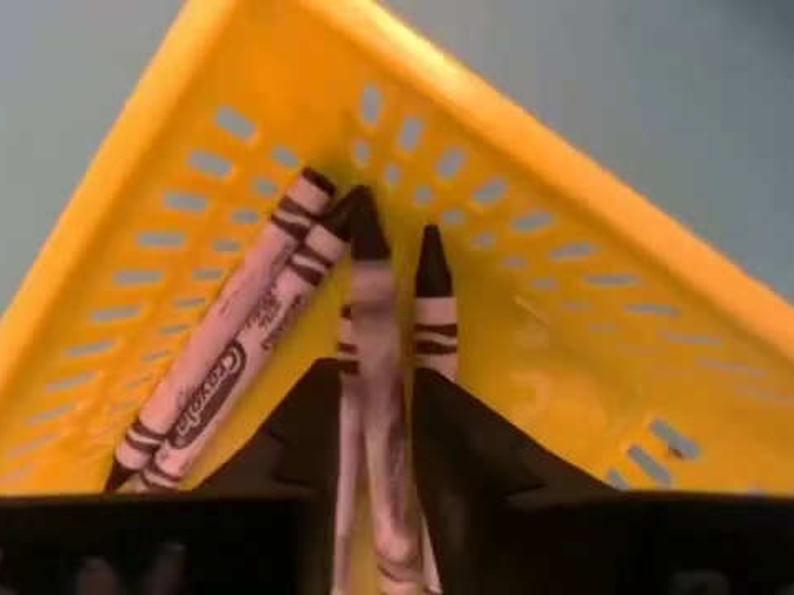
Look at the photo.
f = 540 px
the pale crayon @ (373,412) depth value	10 centimetres
